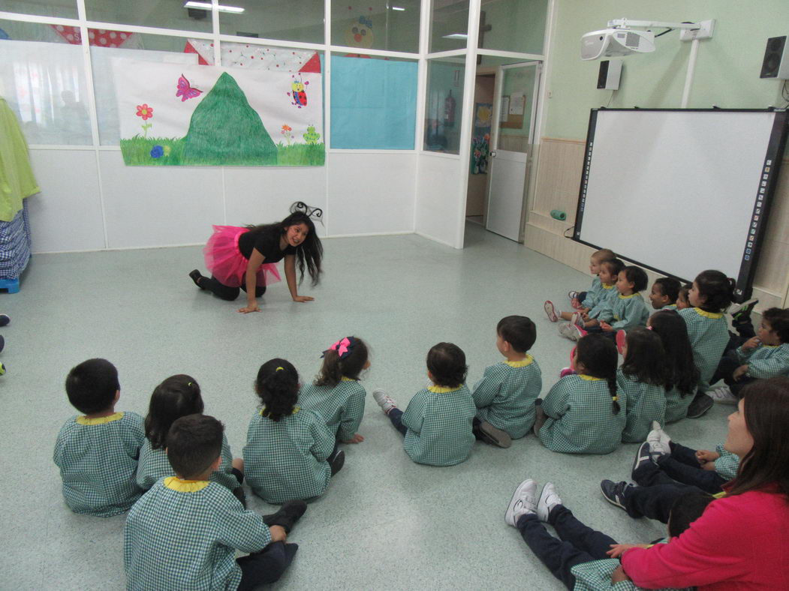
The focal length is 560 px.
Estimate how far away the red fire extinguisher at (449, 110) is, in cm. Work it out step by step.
Edge pixels: (450, 90), (450, 127)
True span ≈ 38.7 cm
Apparent span = 127 − 90 = 37 px
Depth = focal length × true span ÷ apparent span = 560 × 38.7 ÷ 37 = 585.7 cm
